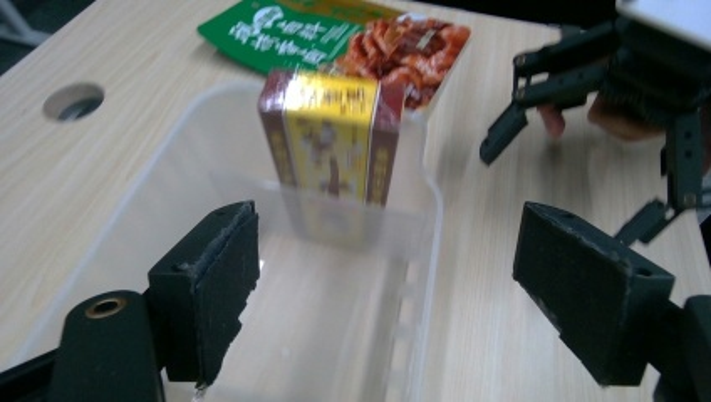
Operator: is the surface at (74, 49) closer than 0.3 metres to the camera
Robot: no
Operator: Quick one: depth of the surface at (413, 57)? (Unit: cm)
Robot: That's 34.3 centimetres.
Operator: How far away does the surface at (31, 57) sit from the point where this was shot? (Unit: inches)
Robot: It's about 13.7 inches away.
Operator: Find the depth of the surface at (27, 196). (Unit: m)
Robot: Looks like 0.265 metres.
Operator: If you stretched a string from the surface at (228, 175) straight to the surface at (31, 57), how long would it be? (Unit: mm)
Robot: It comes to 309 millimetres.
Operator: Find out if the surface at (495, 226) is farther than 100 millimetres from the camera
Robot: yes
